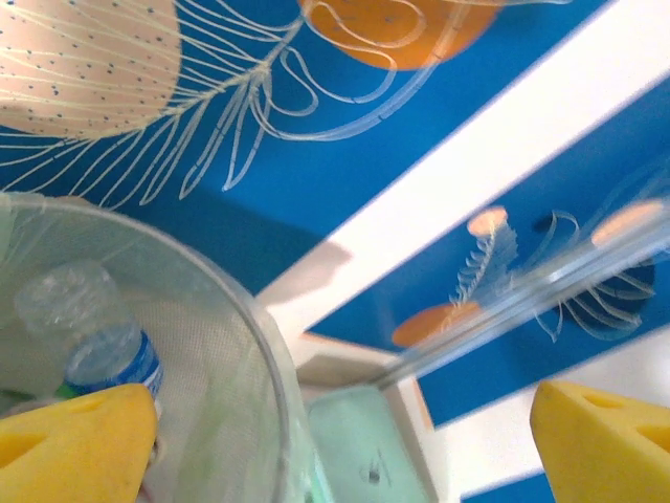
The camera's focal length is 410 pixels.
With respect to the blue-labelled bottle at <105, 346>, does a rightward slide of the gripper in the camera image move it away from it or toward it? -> away from it
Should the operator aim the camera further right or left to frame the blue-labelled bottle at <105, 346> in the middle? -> left
